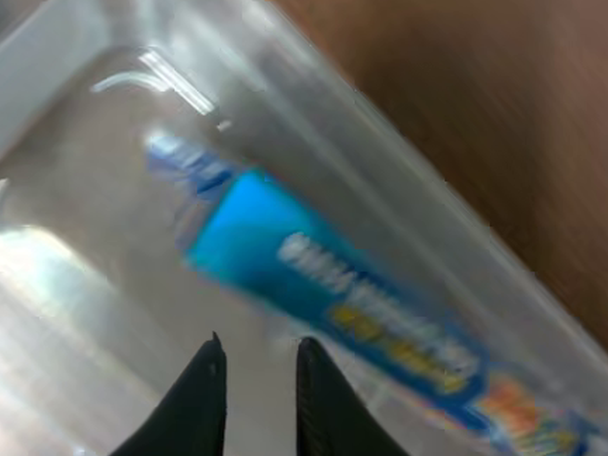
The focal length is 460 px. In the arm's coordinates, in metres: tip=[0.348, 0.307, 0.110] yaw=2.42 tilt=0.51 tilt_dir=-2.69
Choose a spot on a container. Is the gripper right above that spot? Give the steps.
Container: pixel (19, 314)
Where the gripper would land: (206, 294)
Gap right in the picture ~ -0.080 m
Gap up in the picture ~ -0.008 m
Picture right, in the arm's axes = (cos(yaw), sin(yaw)) = (cos(2.42), sin(2.42)) = (-0.751, 0.661)
Picture up, in the arm's axes = (-sin(yaw), cos(yaw)) = (-0.661, -0.751)
Move = gap right * picture right + gap up * picture up = -0.080 * (-0.751, 0.661) + (-0.008) * (-0.661, -0.751) = (0.065, -0.047) m
New position = tip + move = (0.348, 0.307) + (0.065, -0.047) = (0.413, 0.260) m
Distance to move = sqrt(0.065**2 + (-0.047)**2) = 0.080 m
Lined up (within 0.02 m)? 0.080 >= 0.02, so no
